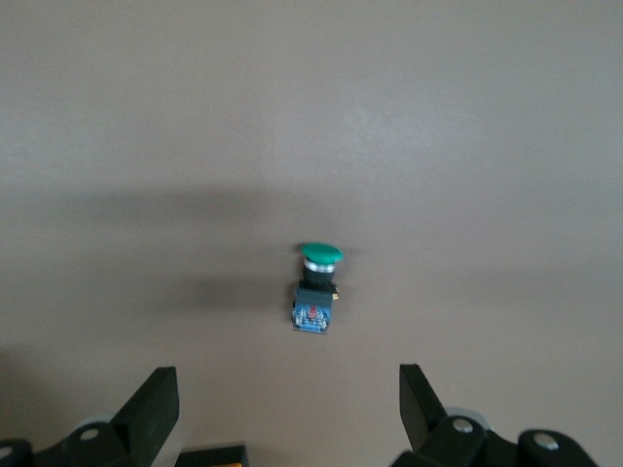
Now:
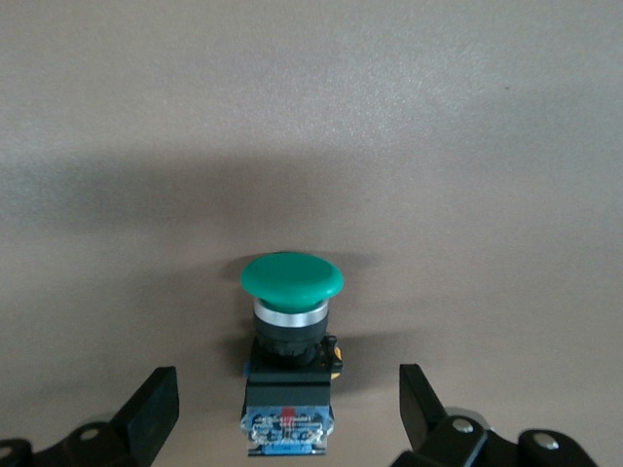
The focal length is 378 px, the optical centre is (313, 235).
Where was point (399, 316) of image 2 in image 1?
[366, 278]
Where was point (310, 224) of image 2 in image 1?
[330, 231]
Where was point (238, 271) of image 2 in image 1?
[296, 248]
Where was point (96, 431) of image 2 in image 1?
on the gripper
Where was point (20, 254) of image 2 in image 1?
[206, 229]
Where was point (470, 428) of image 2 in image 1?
on the gripper
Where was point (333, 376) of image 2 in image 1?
[334, 297]
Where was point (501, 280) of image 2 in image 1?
[415, 267]
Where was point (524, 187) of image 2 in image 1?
[427, 225]
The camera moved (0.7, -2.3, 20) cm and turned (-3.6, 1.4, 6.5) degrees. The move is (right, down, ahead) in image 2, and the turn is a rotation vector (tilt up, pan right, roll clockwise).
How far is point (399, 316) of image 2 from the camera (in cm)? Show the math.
Same point in image 1: (366, 278)
Lens distortion: small
Corrected for the turn = (366, 278) rotated by (3.6, -1.4, -6.5) degrees = (360, 248)
Shift in y = 248 − 316 = -68 px
Pixels from centre = 248 − 235 = 13 px
Depth = (focal length × move down − pixels from centre × move ahead) / shift = (378 × (-2.3) − 13 × 20) / (-68) = (-869.4 − 260) / (-68) = -1129.4 / (-68) = 16.6 cm
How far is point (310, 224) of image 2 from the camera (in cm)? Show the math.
Same point in image 1: (330, 231)
Lens distortion: small
Corrected for the turn = (330, 231) rotated by (3.6, -1.4, -6.5) degrees = (319, 206)
Shift in y = 206 − 224 = -18 px
Pixels from centre = 206 − 235 = -29 px
Depth = (focal length × move down − pixels from centre × move ahead) / shift = (378 × (-2.3) − (-29) × 20) / (-18) = (-869.4 − (-580)) / (-18) = -289.4 / (-18) = 16.1 cm
